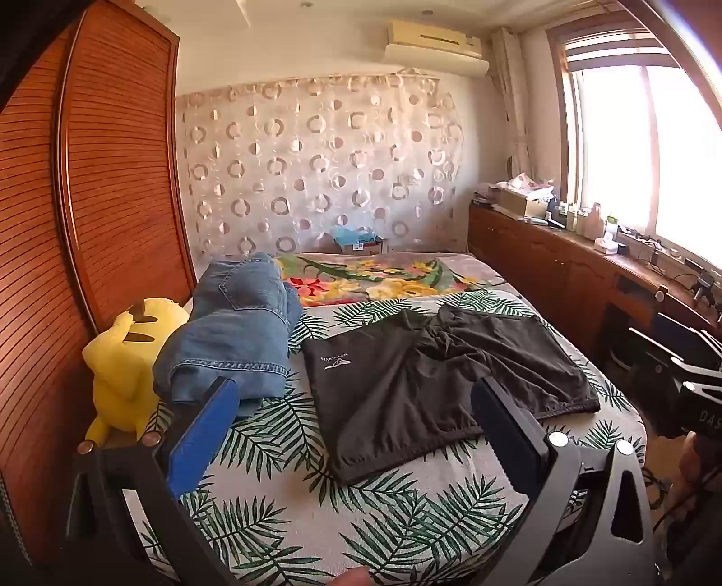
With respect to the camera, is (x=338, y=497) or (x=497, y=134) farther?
(x=497, y=134)

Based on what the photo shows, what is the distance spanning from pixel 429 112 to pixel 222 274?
2.223 m

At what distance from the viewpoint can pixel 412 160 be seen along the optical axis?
1.993 metres

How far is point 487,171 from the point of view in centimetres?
208.8

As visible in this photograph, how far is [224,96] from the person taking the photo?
1.583m

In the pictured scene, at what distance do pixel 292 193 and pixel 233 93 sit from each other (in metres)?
1.035

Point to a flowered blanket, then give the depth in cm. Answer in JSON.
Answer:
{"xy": [374, 274], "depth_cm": 138.8}

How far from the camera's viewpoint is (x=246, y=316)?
34.2 centimetres

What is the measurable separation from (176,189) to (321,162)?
3.941 feet

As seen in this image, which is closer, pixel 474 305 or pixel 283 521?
pixel 283 521

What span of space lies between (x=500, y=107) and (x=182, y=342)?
9.266ft

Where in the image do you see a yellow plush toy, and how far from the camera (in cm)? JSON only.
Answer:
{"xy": [122, 359], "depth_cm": 45.7}

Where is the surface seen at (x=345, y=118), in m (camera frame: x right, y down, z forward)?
(-0.069, -1.433, 1.811)

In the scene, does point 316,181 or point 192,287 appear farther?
point 316,181

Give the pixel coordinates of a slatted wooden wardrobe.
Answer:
(112, 179)

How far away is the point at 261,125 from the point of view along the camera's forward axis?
1744 millimetres

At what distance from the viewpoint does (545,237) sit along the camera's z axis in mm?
1384

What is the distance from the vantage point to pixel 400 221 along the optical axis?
221.1 centimetres

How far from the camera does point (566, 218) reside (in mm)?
1445

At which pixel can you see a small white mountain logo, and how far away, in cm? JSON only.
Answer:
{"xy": [335, 362], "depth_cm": 39.8}

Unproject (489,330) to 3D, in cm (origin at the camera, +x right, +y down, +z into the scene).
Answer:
(23.5, 4.6, 44.5)
